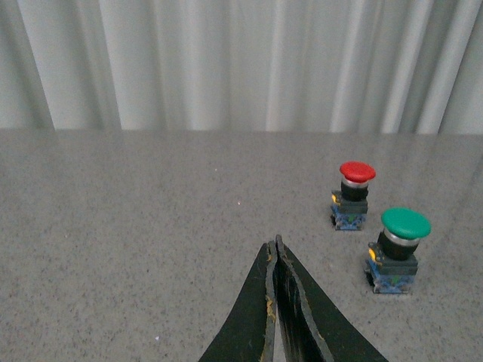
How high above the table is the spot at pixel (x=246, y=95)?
It's 7.6 cm up.

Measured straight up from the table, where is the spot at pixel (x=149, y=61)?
It's 14.3 cm up.

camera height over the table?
It's 21.9 cm up.

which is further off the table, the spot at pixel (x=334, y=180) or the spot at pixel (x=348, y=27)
It's the spot at pixel (x=348, y=27).

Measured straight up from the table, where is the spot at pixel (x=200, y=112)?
It's 4.1 cm up.

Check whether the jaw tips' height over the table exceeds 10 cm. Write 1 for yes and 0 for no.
1

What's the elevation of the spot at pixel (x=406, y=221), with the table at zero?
It's 7.6 cm up.

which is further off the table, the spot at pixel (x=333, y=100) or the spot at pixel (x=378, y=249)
It's the spot at pixel (x=333, y=100).

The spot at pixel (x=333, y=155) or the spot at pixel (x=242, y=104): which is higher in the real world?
The spot at pixel (x=242, y=104) is higher.

